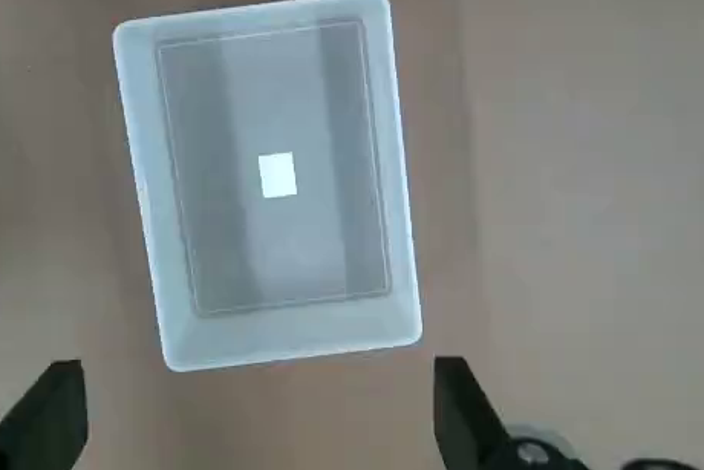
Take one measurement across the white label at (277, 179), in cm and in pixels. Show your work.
Physical span ≈ 4.6 cm
Edges: (274, 153), (280, 196)
Span in pixels = √((280 − 274)² + (196 − 153)²) = 43 px
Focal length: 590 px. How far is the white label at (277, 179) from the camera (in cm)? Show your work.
Distance = focal length × physical span ÷ span in pixels = 590 × 4.6 ÷ 43 = 63.1 cm
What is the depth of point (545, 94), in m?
0.61
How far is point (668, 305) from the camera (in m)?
0.64
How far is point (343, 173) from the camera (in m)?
0.63
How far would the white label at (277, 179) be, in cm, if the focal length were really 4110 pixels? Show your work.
Distance = focal length × physical span ÷ span in pixels = 4110 × 4.6 ÷ 43 = 439.7 cm
